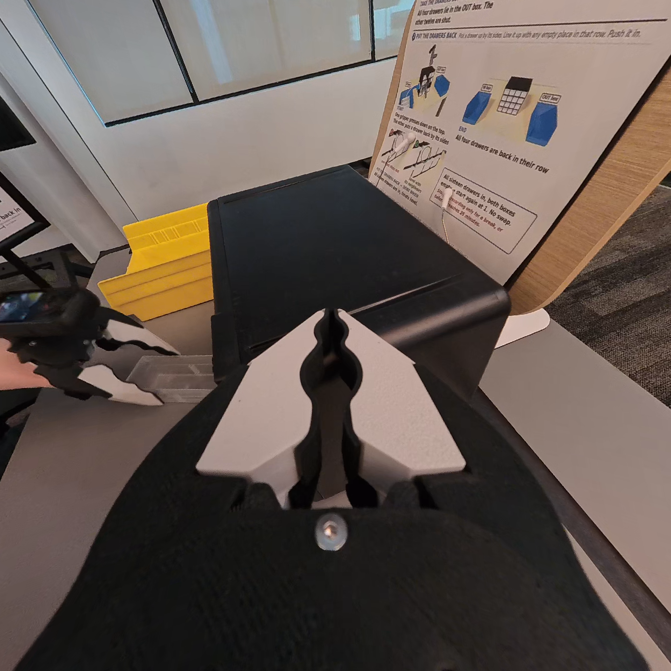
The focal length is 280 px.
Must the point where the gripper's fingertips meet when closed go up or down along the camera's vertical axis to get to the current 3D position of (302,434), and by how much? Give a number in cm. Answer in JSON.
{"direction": "down", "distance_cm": 3.9}

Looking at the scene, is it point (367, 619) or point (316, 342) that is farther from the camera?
point (316, 342)

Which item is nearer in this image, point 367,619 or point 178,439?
point 367,619

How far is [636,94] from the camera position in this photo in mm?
162

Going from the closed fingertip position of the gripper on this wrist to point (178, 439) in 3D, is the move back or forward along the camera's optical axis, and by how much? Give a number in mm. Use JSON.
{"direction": "back", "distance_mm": 82}

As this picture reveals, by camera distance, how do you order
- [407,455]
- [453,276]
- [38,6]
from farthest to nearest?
[38,6], [453,276], [407,455]

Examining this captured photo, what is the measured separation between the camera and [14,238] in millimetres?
761

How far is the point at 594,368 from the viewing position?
1.116 ft

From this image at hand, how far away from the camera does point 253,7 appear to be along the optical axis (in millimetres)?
2028

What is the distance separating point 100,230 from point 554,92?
3.133 meters

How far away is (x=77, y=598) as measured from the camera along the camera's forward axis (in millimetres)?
46

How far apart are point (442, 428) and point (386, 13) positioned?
345.5 cm

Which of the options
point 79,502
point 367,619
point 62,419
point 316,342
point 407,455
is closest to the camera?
point 367,619

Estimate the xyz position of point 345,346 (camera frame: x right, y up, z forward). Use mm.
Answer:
(4, -4, 105)

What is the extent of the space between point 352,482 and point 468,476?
9.78 inches

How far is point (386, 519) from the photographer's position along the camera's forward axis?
0.052m

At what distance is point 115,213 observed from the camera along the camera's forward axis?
231.2 cm

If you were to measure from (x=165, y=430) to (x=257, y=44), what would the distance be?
2.974 meters

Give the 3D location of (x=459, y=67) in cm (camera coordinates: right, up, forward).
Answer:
(11.7, 25.4, 26.7)

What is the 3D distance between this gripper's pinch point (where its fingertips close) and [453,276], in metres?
0.075

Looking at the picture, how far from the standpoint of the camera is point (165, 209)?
101.70 inches

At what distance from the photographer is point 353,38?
2309mm

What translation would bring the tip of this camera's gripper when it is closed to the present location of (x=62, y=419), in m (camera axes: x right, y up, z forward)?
(-0.389, -0.134, 0.249)

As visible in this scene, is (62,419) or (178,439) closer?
(178,439)

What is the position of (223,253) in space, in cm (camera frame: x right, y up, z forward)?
(-8.7, 6.4, 21.9)

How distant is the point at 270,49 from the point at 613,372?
3.056 m

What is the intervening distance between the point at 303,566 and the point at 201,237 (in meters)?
0.703
